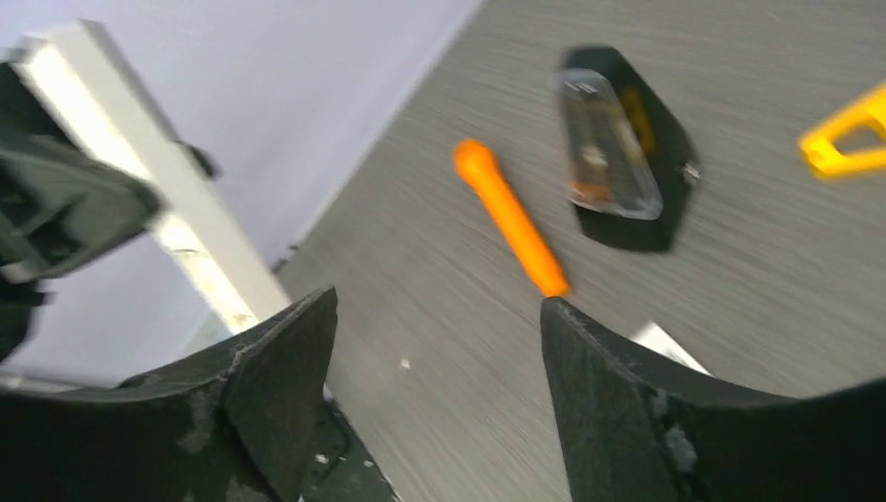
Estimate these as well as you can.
Work out how far the orange bar @ 478,169 is from the camera's viewpoint.
(a) 535 mm
(b) 290 mm
(c) 988 mm
(d) 1825 mm
-> (a) 535 mm
Relative to the gripper, how far over to the left or right is the orange bar @ 478,169?
(a) 40 mm left
(b) 40 mm right
-> (b) 40 mm right
